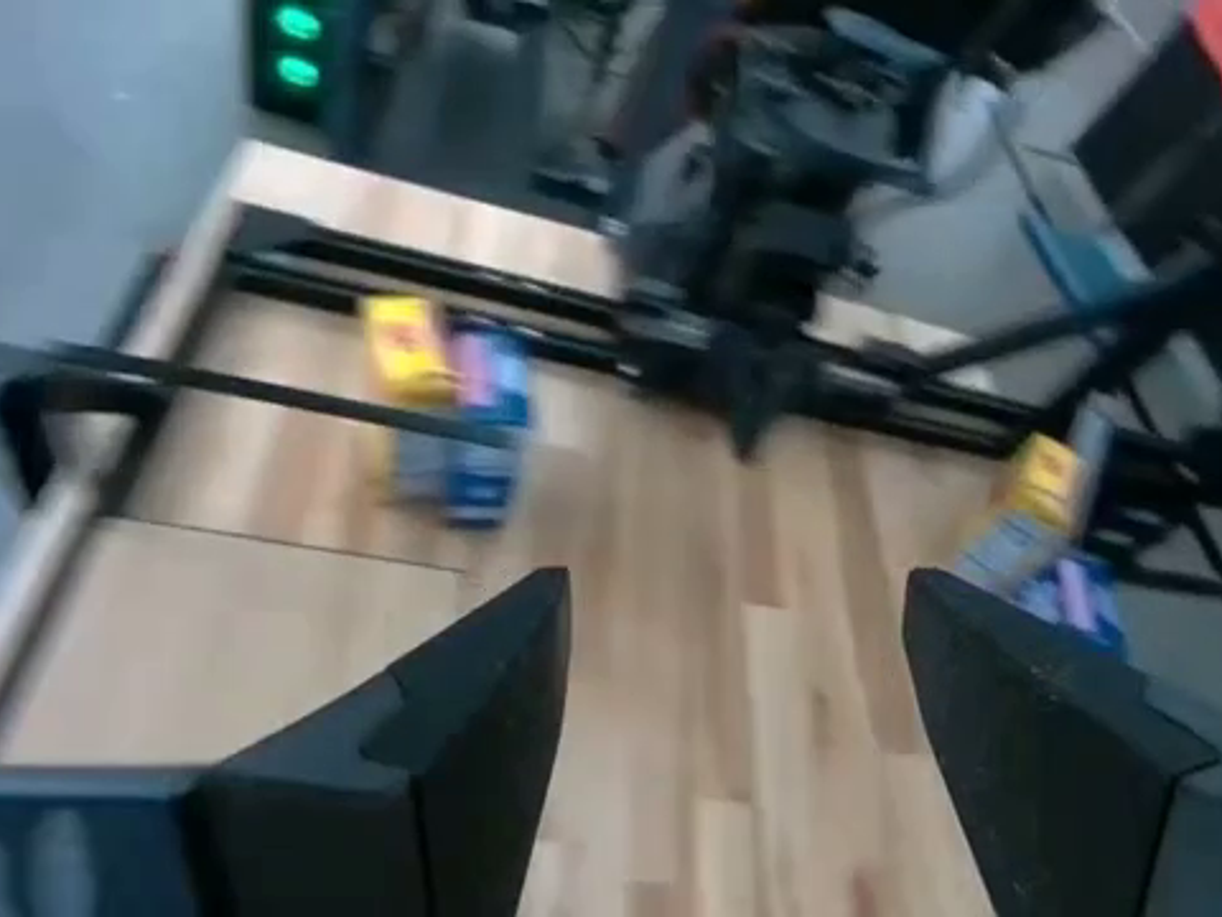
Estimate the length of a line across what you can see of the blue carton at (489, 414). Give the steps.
Physical span ≈ 12.9 cm
Opposite edges: (485, 527), (493, 331)
Span in pixels = √((493 - 485)² + (527 - 331)²) = 196 px
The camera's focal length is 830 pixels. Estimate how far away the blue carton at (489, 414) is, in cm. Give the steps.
Depth = focal length × physical span / span in pixels = 830 × 12.9 / 196 = 54.6 cm
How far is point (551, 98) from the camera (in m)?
2.269
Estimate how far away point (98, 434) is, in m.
0.494
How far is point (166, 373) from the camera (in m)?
0.520
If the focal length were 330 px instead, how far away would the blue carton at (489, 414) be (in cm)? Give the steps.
Depth = focal length × physical span / span in pixels = 330 × 12.9 / 196 = 21.7 cm
